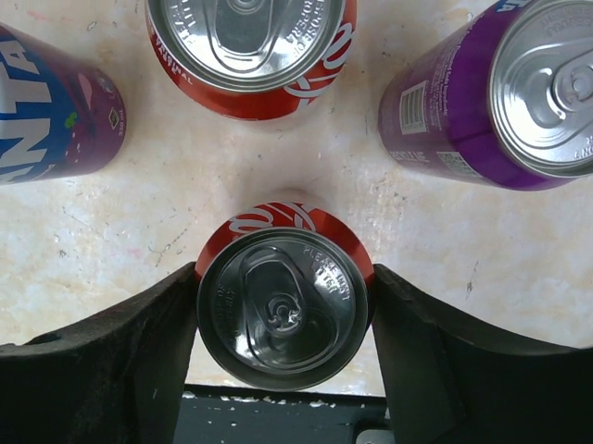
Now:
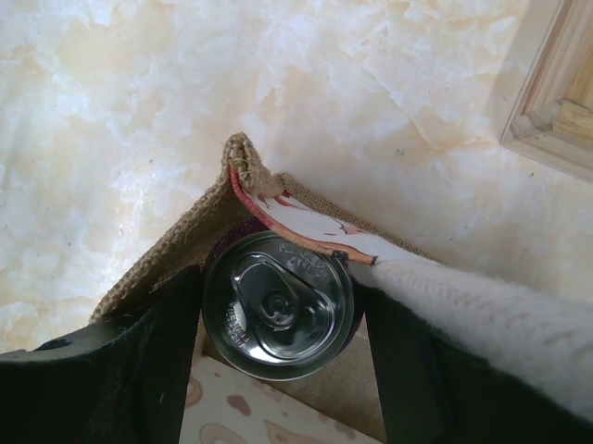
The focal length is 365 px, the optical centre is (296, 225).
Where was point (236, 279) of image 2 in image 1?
moved
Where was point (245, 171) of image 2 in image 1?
moved
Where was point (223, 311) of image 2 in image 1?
moved
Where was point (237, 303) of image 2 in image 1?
moved
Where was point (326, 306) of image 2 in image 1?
moved
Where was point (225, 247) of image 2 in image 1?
moved
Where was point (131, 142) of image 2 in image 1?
out of view
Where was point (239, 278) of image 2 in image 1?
moved
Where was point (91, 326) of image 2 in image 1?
on the gripper
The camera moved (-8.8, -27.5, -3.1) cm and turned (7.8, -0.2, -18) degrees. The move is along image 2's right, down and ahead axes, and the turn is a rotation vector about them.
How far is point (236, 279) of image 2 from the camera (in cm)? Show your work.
Same point in image 1: it moved, so can't triangulate
Depth ≈ 12.6 cm
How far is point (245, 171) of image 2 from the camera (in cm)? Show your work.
Same point in image 1: it moved, so can't triangulate
Depth ≈ 8.7 cm
